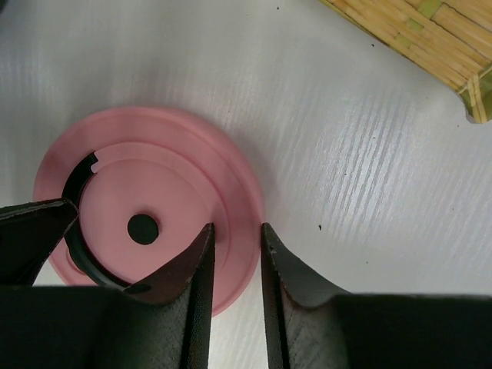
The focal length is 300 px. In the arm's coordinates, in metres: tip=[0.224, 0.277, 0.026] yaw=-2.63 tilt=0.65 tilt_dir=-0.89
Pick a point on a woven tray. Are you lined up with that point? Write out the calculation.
Woven tray: pixel (444, 36)
Going straight down, the gripper lands at: (238, 227)
Error right in the picture: about 0.077 m
Error up in the picture: about 0.084 m
Picture right, in the arm's axes = (cos(yaw), sin(yaw)) = (cos(-2.63), sin(-2.63)) = (-0.872, -0.490)
Picture up, in the arm's axes = (-sin(yaw), cos(yaw)) = (0.490, -0.872)
Move = error right * picture right + error up * picture up = 0.077 * (-0.872, -0.490) + 0.084 * (0.490, -0.872) = (-0.026, -0.111) m
Goal = tip + move = (0.224, 0.277) + (-0.026, -0.111) = (0.198, 0.166) m
Length of the move = sqrt((-0.026)^2 + (-0.111)^2) = 0.114 m
Lined up (within 0.02 m)? 0.114 >= 0.02, so no
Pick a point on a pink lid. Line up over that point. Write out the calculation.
Pink lid: pixel (166, 167)
Going straight down, the gripper lands at: (238, 227)
Error right in the picture: about -0.035 m
Error up in the picture: about 0.030 m
Picture right, in the arm's axes = (cos(yaw), sin(yaw)) = (cos(-2.63), sin(-2.63)) = (-0.872, -0.490)
Picture up, in the arm's axes = (-sin(yaw), cos(yaw)) = (0.490, -0.872)
Move = error right * picture right + error up * picture up = -0.035 * (-0.872, -0.490) + 0.030 * (0.490, -0.872) = (0.045, -0.009) m
Goal = tip + move = (0.224, 0.277) + (0.045, -0.009) = (0.269, 0.268) m
Length of the move = sqrt(0.045^2 + (-0.009)^2) = 0.046 m
Already lined up (within 0.02 m)? 0.046 >= 0.02, so no
